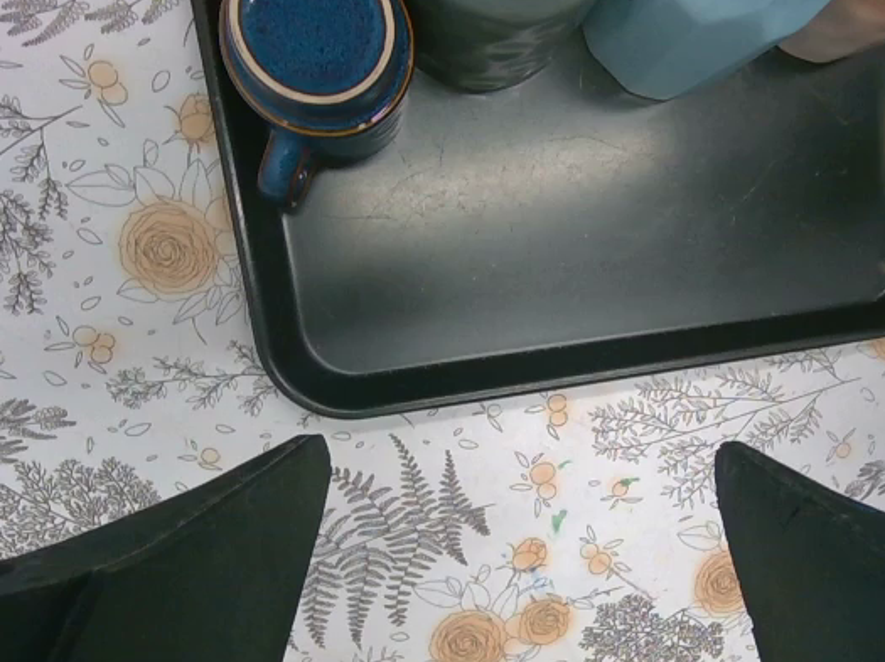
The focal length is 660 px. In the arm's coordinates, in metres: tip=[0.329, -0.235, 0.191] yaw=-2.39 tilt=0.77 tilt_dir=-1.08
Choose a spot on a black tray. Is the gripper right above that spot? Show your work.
Black tray: pixel (560, 229)
Going straight down, the gripper lands at: (438, 367)
Offset right in the image ≈ 0.059 m
Offset up in the image ≈ 0.064 m
Image right, in the arm's axes = (cos(yaw), sin(yaw)) = (cos(-2.39), sin(-2.39)) = (-0.731, -0.683)
Image up, in the arm's axes = (-sin(yaw), cos(yaw)) = (0.683, -0.731)
Move = offset right * image right + offset up * image up = 0.059 * (-0.731, -0.683) + 0.064 * (0.683, -0.731) = (0.001, -0.087) m
Goal = tip + move = (0.329, -0.235) + (0.001, -0.087) = (0.330, -0.322) m
Length of the move = sqrt(0.001^2 + (-0.087)^2) = 0.087 m
Lined up (within 0.02 m)? 0.087 >= 0.02, so no
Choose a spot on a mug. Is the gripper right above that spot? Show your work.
Mug: pixel (316, 36)
Going straight down, the gripper lands at: (438, 367)
Offset right in the image ≈ -0.045 m
Offset up in the image ≈ 0.116 m
Image right, in the arm's axes = (cos(yaw), sin(yaw)) = (cos(-2.39), sin(-2.39)) = (-0.731, -0.683)
Image up, in the arm's axes = (-sin(yaw), cos(yaw)) = (0.683, -0.731)
Move = offset right * image right + offset up * image up = -0.045 * (-0.731, -0.683) + 0.116 * (0.683, -0.731) = (0.112, -0.054) m
Goal = tip + move = (0.329, -0.235) + (0.112, -0.054) = (0.441, -0.289) m
Length of the move = sqrt(0.112^2 + (-0.054)^2) = 0.124 m
Lined up (within 0.02 m)? 0.124 >= 0.02, so no
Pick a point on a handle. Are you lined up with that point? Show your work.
Handle: pixel (287, 170)
Going straight down, the gripper lands at: (438, 367)
Offset right in the image ≈ -0.059 m
Offset up in the image ≈ 0.080 m
Image right, in the arm's axes = (cos(yaw), sin(yaw)) = (cos(-2.39), sin(-2.39)) = (-0.731, -0.683)
Image up, in the arm's axes = (-sin(yaw), cos(yaw)) = (0.683, -0.731)
Move = offset right * image right + offset up * image up = -0.059 * (-0.731, -0.683) + 0.080 * (0.683, -0.731) = (0.098, -0.018) m
Goal = tip + move = (0.329, -0.235) + (0.098, -0.018) = (0.427, -0.253) m
Length of the move = sqrt(0.098^2 + (-0.018)^2) = 0.100 m
Lined up (within 0.02 m)? 0.100 >= 0.02, so no
